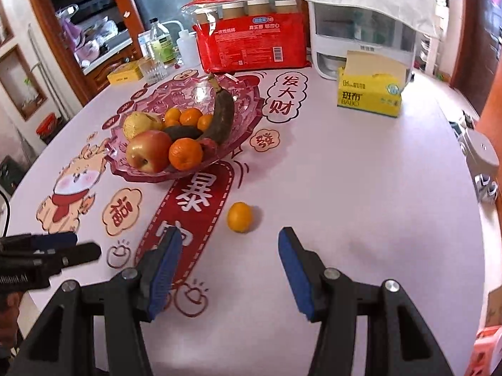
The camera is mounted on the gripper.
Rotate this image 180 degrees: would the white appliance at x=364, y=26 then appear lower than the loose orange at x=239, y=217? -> Yes
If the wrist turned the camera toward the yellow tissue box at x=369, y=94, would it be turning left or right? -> Right
